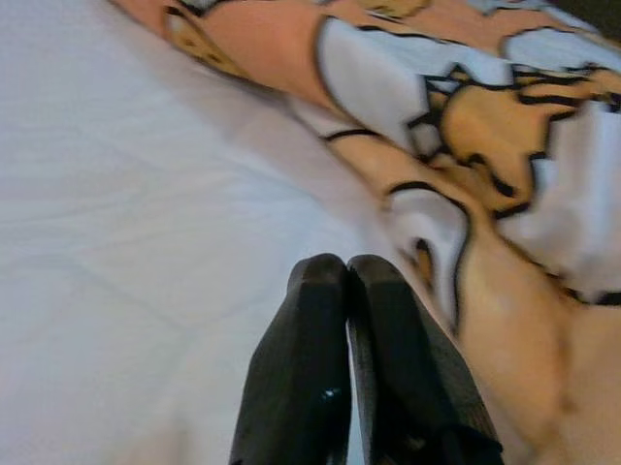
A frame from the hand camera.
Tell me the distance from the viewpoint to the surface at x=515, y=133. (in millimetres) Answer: 188
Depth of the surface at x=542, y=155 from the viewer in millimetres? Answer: 182
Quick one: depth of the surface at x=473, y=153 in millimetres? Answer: 190
